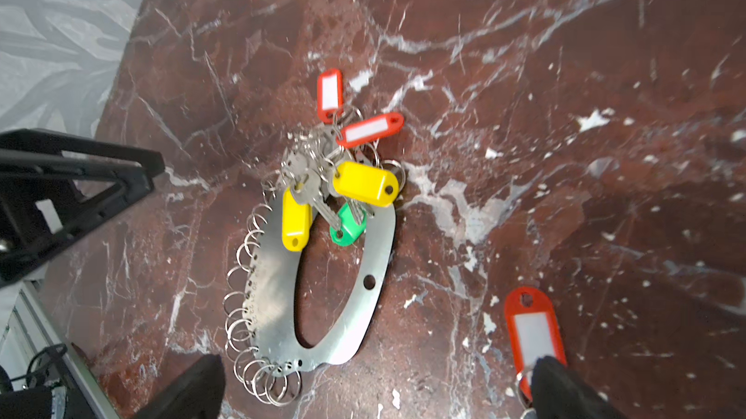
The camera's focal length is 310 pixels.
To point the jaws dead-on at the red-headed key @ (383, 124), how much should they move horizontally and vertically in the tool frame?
right 0.9 centimetres; up 3.0 centimetres
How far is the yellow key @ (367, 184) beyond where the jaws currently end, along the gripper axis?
12.2 centimetres
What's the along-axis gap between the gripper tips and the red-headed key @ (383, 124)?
14.7 centimetres
